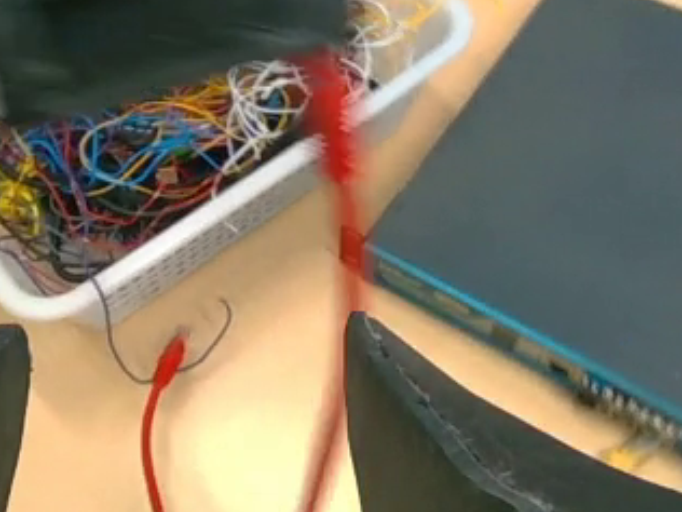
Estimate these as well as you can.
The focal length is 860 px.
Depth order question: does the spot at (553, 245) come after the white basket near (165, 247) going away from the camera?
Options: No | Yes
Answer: Yes
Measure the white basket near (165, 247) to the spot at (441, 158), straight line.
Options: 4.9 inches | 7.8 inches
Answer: 7.8 inches
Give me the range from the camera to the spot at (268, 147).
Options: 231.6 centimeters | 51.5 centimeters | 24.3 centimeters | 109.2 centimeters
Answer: 51.5 centimeters
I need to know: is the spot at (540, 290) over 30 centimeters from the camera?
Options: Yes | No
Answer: Yes
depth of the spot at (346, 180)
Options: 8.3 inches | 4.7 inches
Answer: 8.3 inches
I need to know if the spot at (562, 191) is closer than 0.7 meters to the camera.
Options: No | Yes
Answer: Yes
